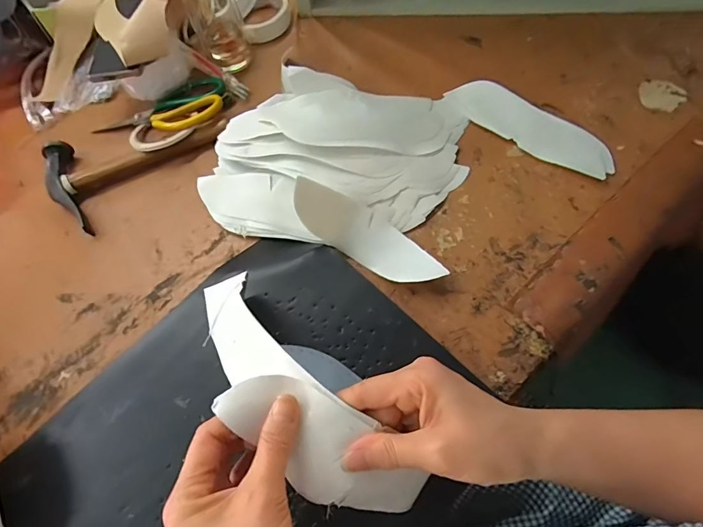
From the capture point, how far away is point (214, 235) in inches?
19.03

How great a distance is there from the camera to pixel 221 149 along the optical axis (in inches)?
19.24

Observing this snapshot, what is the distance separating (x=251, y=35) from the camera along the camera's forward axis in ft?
1.949

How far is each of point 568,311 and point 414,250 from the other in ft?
0.530

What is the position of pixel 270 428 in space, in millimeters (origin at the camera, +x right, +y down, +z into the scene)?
(-51, 103, 255)

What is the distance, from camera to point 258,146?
1.536 feet

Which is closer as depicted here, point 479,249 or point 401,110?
point 479,249

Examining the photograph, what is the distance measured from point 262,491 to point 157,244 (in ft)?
1.141

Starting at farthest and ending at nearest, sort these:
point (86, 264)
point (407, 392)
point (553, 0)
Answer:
1. point (553, 0)
2. point (86, 264)
3. point (407, 392)

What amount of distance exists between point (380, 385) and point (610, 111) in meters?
0.462

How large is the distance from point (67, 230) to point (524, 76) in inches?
24.41

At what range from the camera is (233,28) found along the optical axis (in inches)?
22.49

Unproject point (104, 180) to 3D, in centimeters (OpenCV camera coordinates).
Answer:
(-32.2, -10.9, 53.2)

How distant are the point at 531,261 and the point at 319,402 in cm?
28.2

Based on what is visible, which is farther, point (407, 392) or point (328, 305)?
point (328, 305)

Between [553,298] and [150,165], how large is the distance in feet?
1.679

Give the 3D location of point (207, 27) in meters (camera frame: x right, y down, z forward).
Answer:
(-0.207, -0.340, 0.587)

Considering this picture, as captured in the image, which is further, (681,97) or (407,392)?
(681,97)

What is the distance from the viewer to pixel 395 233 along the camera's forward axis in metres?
0.453

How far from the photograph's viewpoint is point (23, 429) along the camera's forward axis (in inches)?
16.08

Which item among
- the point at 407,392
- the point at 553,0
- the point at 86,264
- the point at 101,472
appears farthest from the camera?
the point at 553,0

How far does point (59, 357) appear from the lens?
437 millimetres

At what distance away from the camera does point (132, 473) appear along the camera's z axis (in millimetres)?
367
